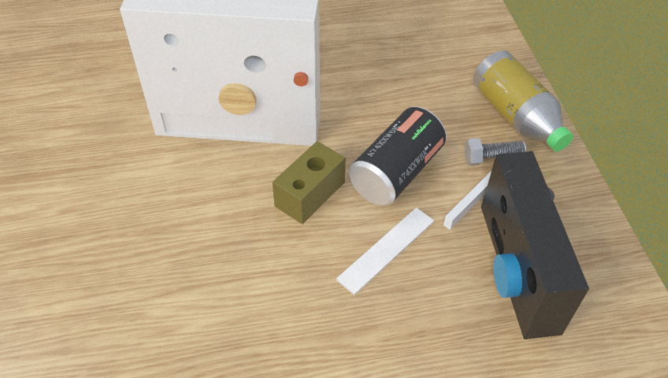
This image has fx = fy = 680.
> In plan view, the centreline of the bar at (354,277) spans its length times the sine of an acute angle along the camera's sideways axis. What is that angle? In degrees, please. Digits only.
43
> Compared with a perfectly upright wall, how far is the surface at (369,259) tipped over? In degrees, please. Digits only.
90
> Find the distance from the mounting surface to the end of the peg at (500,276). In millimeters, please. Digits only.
15
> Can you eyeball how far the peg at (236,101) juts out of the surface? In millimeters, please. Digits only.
8
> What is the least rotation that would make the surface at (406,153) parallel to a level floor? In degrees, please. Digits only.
34
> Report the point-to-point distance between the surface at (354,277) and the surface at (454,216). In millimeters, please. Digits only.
139
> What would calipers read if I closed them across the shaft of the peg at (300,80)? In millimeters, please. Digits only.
17
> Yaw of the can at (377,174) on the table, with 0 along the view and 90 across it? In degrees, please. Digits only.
37
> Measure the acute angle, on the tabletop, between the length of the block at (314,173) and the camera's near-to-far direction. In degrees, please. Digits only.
37
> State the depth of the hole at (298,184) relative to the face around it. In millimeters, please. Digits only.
16
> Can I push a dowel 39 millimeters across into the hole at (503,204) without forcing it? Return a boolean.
false
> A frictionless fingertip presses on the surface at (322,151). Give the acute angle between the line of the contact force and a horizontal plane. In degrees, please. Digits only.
90
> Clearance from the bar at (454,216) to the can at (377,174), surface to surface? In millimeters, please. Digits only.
58
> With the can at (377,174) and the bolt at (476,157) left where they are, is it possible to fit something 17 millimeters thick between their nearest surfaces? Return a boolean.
true
